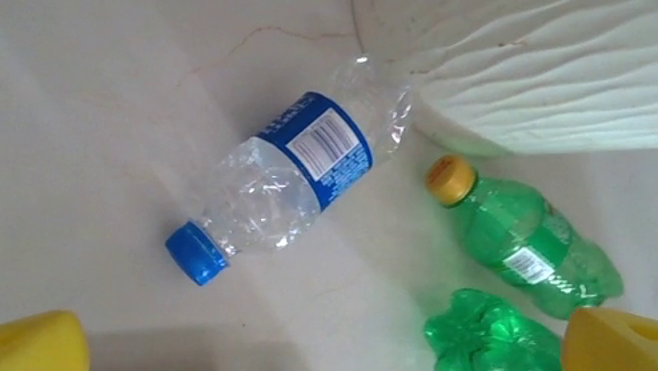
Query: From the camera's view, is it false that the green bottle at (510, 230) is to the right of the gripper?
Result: No
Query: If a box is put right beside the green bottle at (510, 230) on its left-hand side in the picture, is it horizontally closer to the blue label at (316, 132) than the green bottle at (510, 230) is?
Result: Yes
